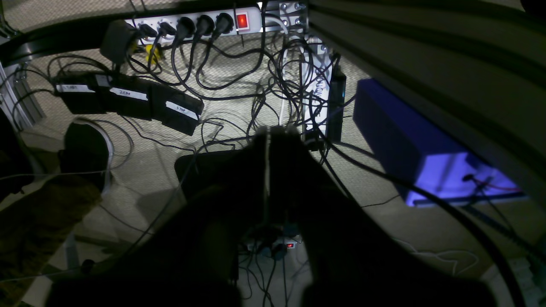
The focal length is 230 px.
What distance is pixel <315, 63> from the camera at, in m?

The depth is 0.611 m.

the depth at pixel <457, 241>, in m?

1.119 m, roughly.

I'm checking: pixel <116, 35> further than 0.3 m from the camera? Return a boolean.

true

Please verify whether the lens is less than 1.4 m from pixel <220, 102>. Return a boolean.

true

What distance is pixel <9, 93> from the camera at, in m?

Close to 0.591 m.

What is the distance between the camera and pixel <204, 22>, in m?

Roughly 0.500 m.

